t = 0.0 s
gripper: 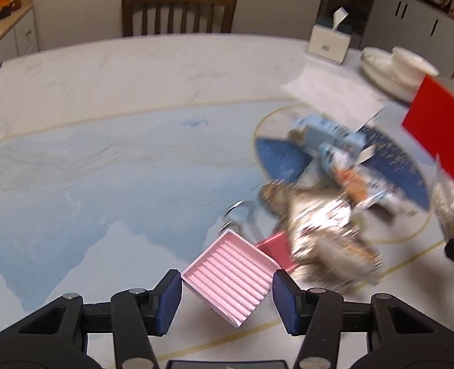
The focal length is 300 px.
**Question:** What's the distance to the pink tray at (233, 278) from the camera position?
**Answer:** 15.8 cm

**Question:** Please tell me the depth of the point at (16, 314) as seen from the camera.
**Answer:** 17.5 cm

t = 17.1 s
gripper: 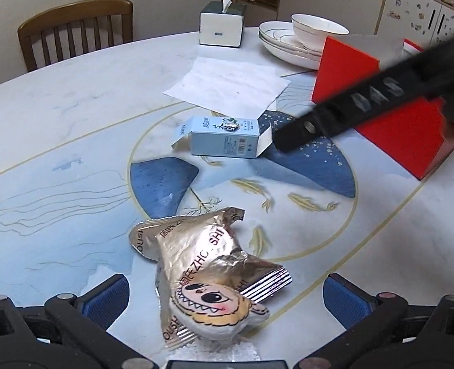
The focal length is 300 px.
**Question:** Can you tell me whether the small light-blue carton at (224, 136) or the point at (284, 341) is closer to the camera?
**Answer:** The point at (284, 341)

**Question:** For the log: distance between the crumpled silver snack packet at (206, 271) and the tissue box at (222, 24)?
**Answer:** 52.5 cm

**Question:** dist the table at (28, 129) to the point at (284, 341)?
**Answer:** 40.0 cm

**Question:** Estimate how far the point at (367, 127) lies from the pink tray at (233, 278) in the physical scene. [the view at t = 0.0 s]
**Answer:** 37.7 cm

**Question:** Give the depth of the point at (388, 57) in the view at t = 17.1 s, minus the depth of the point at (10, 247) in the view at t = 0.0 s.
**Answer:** 29.2 cm

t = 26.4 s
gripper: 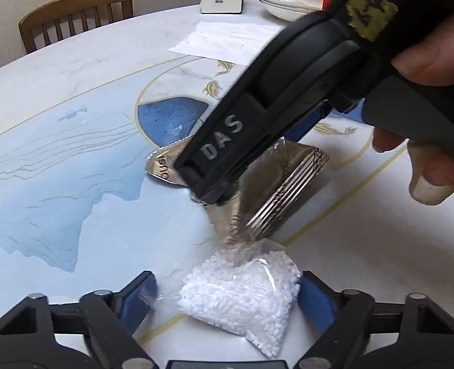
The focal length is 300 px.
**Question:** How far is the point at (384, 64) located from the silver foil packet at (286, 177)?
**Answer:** 10.5 cm

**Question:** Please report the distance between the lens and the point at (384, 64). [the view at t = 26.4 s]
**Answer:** 8.5 cm

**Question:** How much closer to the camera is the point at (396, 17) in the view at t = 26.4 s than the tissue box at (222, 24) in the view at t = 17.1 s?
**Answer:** 48.7 cm

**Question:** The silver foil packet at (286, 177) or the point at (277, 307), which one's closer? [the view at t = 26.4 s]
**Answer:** The point at (277, 307)

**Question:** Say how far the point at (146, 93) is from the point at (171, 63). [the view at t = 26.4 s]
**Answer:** 8.3 cm

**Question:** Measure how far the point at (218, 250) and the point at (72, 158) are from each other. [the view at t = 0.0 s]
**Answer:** 22.0 cm

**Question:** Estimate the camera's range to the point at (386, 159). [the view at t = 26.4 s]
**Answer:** 24.1 cm

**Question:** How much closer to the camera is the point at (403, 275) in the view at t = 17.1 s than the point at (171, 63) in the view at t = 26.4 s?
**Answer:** 13.8 cm

